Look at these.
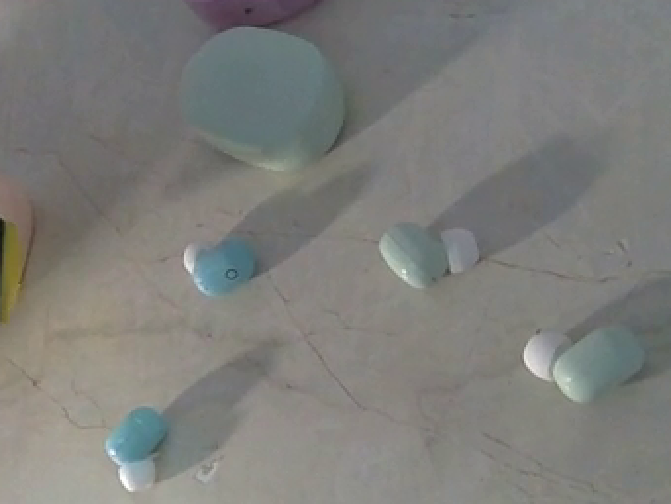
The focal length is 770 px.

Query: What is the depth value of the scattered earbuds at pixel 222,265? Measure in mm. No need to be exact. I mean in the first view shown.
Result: 253
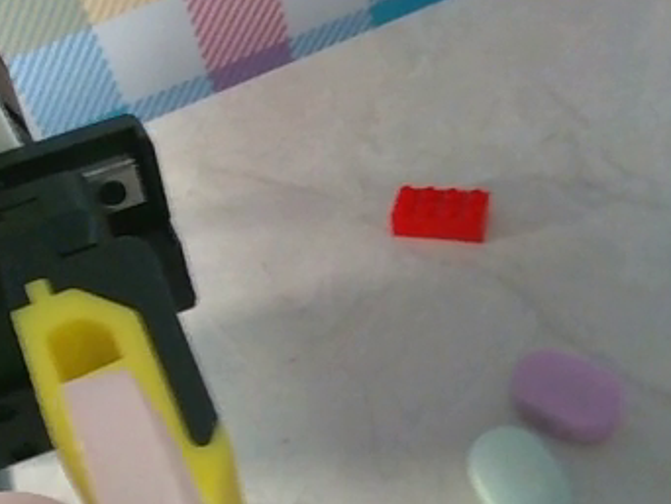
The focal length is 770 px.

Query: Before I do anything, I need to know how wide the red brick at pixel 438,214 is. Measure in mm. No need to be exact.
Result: 35
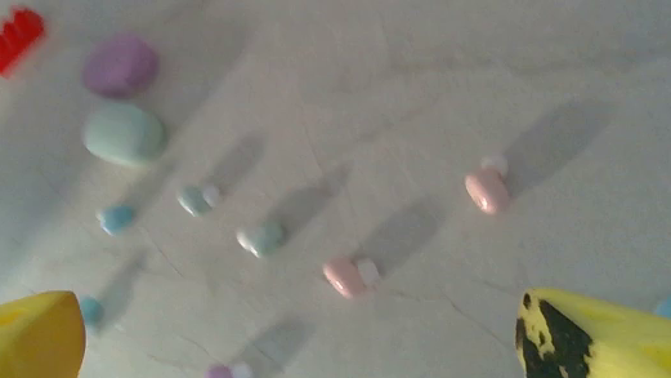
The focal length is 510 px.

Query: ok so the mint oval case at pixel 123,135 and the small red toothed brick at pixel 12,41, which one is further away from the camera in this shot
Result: small red toothed brick
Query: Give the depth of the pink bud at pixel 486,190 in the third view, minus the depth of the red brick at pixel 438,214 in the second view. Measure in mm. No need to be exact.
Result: -295
